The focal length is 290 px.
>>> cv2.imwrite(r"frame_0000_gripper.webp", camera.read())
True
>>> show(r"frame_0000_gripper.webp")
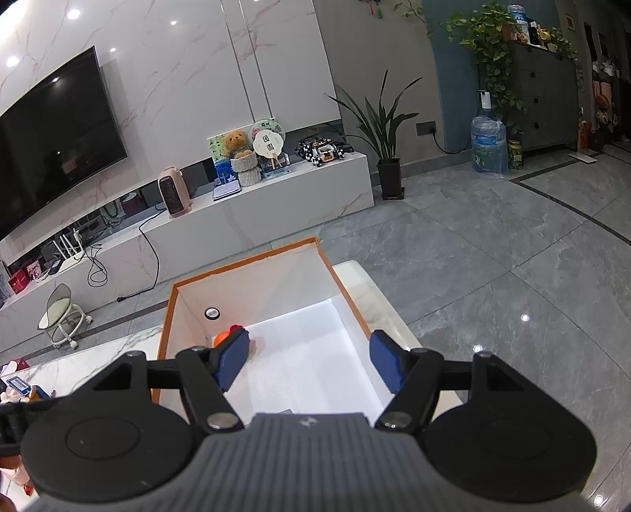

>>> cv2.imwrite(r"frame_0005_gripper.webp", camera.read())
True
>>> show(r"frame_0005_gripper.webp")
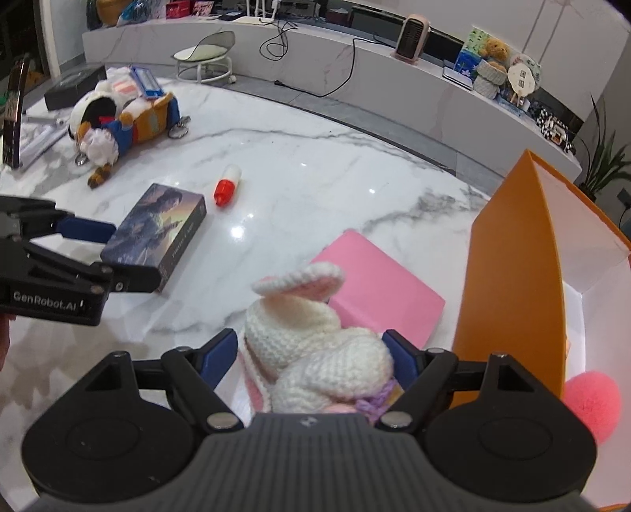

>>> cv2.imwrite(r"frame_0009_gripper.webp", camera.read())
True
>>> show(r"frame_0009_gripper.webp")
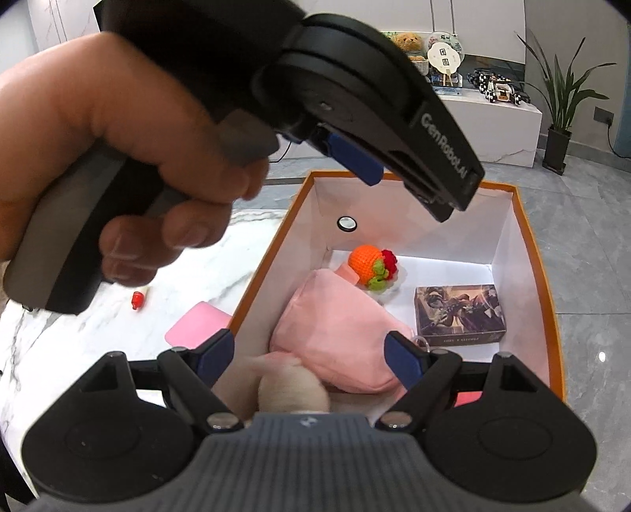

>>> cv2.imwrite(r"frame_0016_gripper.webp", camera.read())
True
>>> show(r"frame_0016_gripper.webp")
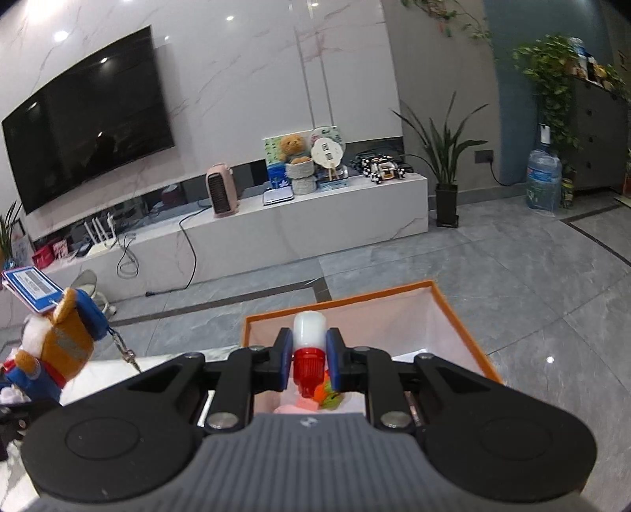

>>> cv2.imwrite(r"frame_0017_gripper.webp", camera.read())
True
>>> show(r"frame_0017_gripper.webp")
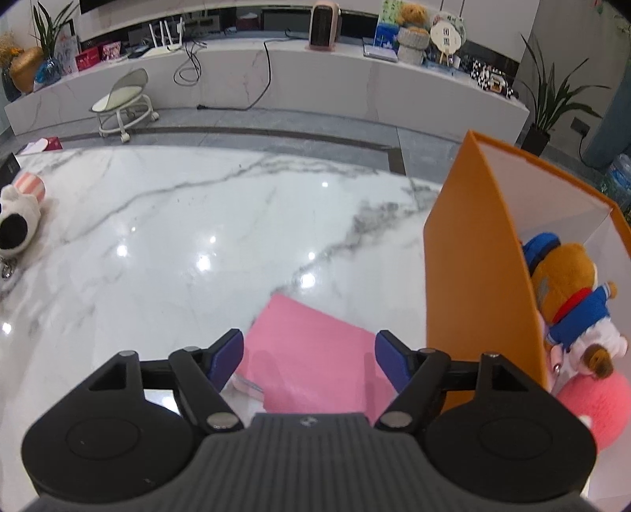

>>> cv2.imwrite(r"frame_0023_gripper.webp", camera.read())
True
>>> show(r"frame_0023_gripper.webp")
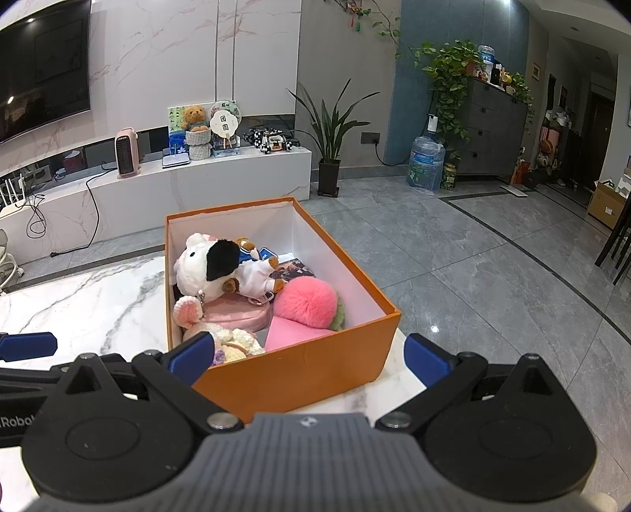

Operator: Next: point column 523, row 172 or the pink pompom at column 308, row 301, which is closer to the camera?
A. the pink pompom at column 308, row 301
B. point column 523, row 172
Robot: A
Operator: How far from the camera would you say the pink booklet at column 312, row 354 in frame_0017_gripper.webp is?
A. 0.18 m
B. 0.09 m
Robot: A
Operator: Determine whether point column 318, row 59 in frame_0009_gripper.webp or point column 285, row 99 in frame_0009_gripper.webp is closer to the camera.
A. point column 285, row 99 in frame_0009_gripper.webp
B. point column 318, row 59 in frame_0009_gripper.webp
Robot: B
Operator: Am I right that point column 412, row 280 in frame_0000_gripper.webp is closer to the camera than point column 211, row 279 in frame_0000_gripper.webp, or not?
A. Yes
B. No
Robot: B
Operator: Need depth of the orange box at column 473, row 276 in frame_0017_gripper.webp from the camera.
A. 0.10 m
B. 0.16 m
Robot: B
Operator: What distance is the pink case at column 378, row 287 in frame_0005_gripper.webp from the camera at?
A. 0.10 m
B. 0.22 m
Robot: B
